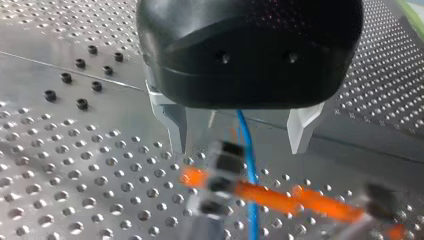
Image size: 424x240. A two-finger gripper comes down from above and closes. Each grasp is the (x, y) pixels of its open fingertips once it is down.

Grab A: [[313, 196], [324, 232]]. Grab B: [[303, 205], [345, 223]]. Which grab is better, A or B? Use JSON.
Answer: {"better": "A", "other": "too_narrow"}

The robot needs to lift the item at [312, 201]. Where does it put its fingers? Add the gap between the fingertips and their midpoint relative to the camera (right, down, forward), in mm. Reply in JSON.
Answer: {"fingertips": [[314, 195], [334, 235]], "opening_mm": 36, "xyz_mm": [89, 72, 249]}

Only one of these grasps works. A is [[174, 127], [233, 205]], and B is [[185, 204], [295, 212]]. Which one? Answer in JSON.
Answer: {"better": "B", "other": "finger_hits_object"}

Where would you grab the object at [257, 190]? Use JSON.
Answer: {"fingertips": [[183, 230], [259, 160]]}

